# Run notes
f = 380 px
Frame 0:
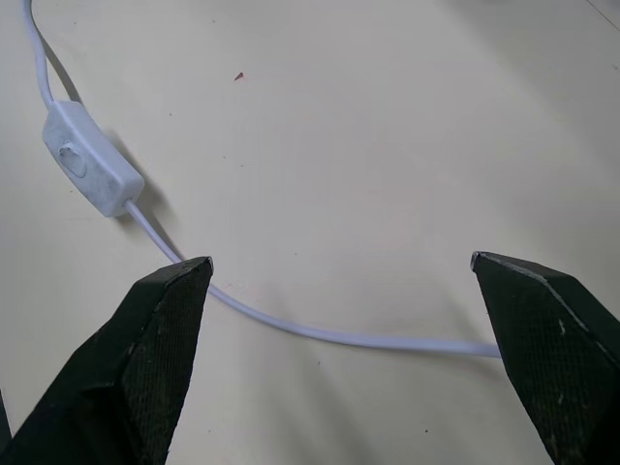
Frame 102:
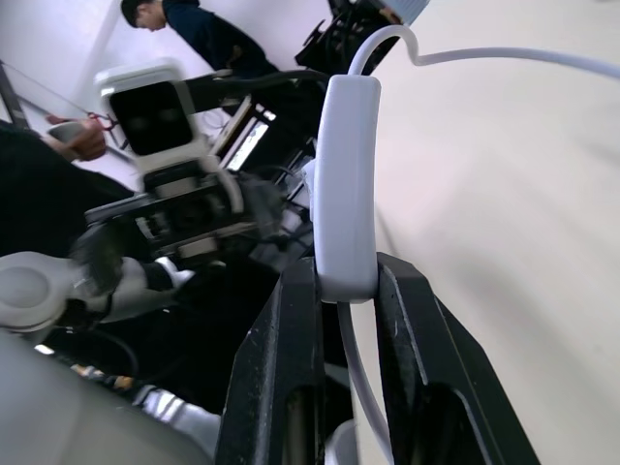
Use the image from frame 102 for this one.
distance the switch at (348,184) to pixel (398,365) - 42 mm
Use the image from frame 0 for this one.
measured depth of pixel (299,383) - 158 mm
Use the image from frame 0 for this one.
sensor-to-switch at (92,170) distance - 172 mm
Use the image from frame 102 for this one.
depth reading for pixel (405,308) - 69 mm
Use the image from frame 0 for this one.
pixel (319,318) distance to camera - 168 mm
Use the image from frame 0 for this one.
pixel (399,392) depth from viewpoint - 153 mm
